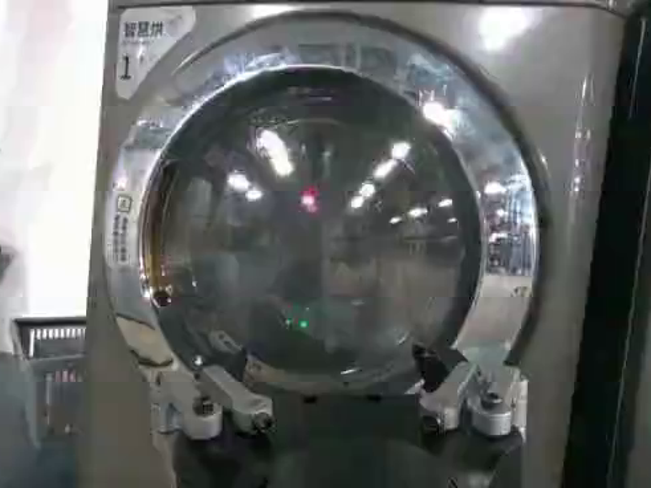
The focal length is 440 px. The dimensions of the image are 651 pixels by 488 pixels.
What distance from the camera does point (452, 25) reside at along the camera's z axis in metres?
0.54

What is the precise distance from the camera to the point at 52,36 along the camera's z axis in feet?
4.95

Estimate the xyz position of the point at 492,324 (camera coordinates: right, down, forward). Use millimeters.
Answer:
(206, 99, 545)

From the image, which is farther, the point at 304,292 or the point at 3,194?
the point at 3,194

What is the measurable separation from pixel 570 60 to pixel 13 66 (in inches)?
69.95

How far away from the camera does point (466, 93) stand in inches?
21.03

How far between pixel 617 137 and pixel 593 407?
1.166 feet

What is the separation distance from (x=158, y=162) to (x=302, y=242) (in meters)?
0.22

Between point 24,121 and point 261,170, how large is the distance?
1397mm

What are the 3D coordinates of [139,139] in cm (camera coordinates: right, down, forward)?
(-24.6, -13.8, 57.6)

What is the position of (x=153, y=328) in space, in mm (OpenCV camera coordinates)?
(-231, 113, 579)

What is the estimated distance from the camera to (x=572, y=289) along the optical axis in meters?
0.56

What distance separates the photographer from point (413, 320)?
1.887 feet

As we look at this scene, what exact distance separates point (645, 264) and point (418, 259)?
27.8 centimetres

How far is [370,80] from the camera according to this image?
54.4 centimetres

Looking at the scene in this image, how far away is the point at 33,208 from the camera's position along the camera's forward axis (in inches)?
60.20

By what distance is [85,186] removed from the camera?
4.880 feet

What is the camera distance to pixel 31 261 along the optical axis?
1.53 m

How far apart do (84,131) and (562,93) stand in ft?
4.85

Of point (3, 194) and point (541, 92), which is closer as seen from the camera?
point (541, 92)

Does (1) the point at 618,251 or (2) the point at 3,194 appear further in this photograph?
(2) the point at 3,194
